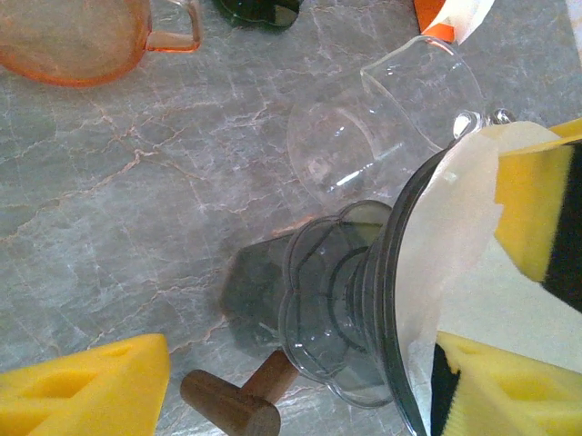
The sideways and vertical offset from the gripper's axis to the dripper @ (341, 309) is 0.023 m right and 0.035 m down.
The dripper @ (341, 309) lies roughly 0.071 m from the fingertips.
